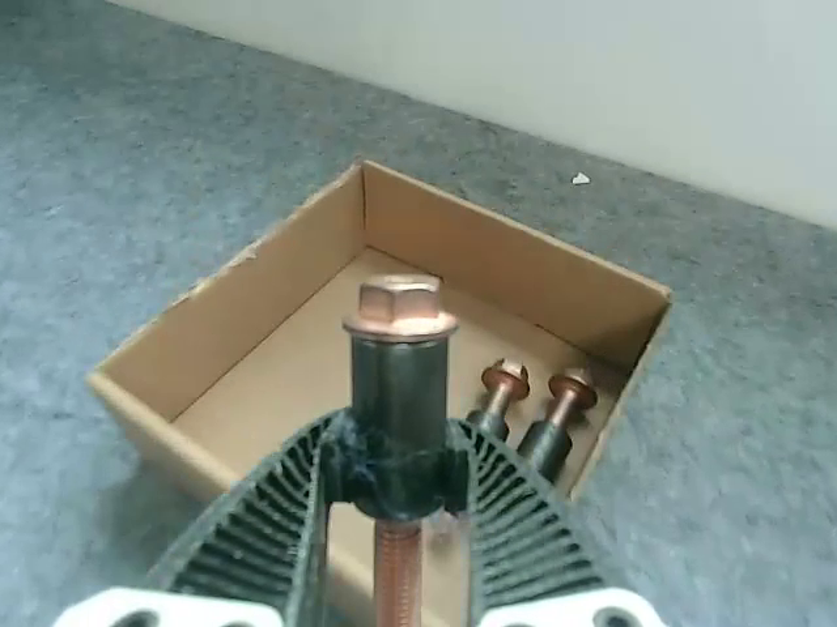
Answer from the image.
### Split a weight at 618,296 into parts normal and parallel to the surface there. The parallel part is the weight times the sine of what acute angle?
about 88 deg

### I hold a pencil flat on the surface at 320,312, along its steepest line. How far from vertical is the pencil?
about 88 deg

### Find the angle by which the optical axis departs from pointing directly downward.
about 42 deg

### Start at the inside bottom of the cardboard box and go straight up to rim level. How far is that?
about 0.049 m

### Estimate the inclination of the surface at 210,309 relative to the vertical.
about 3 deg

